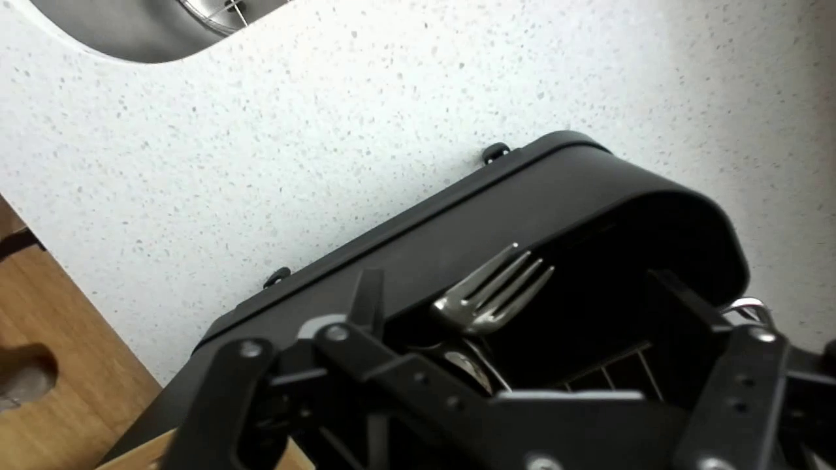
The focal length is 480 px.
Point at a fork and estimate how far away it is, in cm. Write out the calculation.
Position in the image: (480, 304)
Edges: (452, 325), (541, 258)
Apparent size = sqrt((541 - 452)**2 + (325 - 258)**2) = 111 px
True size ~ 4.2 cm
Depth = focal length * true size / apparent size = 480 * 4.2 / 111 = 18.2 cm
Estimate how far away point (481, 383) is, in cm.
20.0
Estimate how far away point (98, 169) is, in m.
0.36
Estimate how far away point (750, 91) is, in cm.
34.1
